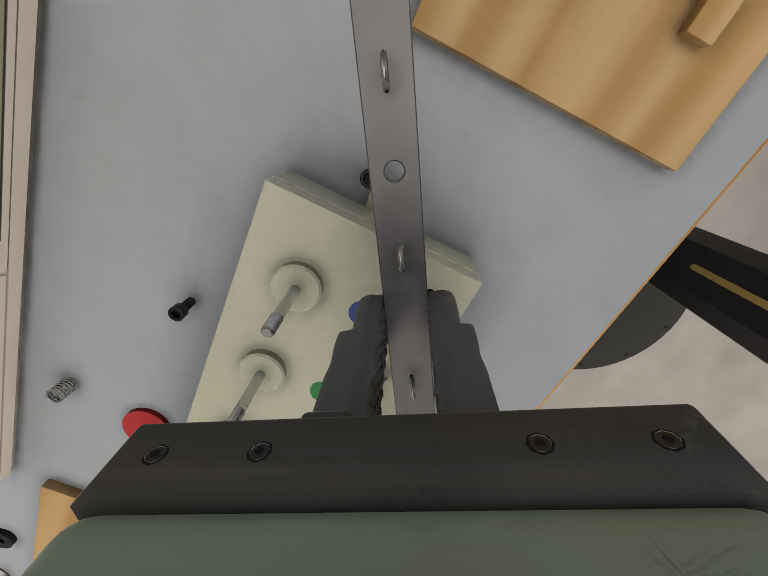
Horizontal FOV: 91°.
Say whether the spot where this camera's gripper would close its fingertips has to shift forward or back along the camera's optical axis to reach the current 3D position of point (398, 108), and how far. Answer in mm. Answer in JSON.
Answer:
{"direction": "back", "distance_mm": 39}

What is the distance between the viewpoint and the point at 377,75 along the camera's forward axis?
0.120 m

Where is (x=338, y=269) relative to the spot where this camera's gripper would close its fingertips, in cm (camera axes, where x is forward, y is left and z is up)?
(3.2, 3.4, 2.0)

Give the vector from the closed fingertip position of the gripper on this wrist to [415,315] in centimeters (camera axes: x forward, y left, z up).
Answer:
(-0.9, -0.3, 0.0)

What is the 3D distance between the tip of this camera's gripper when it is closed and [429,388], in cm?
3.6

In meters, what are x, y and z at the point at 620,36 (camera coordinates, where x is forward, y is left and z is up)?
(0.169, -0.106, 0.112)

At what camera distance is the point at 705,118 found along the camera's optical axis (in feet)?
0.591

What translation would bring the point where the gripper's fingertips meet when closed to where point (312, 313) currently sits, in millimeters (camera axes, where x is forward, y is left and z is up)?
(43, 49, -3)

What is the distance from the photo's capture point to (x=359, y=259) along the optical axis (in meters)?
0.192

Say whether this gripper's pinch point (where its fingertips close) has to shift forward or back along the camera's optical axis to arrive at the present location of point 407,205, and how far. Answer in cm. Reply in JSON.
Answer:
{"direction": "back", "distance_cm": 2.7}

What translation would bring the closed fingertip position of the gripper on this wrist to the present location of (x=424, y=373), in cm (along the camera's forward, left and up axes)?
(0.3, -0.8, -2.7)

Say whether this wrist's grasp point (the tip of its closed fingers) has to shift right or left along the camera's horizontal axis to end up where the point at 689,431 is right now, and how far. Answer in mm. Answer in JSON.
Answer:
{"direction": "right", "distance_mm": 42}

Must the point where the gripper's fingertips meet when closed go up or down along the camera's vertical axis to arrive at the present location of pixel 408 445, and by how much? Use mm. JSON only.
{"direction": "down", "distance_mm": 18}

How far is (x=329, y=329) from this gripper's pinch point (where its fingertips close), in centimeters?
6.3

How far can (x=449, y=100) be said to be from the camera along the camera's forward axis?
0.630 feet

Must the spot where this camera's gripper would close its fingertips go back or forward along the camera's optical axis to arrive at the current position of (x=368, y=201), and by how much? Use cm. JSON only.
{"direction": "forward", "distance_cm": 4.7}

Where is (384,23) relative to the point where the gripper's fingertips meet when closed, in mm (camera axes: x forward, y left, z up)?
(-49, 10, 91)

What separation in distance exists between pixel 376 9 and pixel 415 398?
14.1 centimetres
